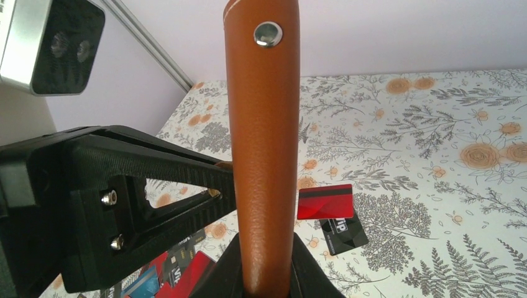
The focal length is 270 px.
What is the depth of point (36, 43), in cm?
9.9
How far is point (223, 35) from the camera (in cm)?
61.4
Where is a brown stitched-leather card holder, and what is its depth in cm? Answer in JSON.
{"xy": [264, 155], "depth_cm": 6.1}
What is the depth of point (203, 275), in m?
0.432
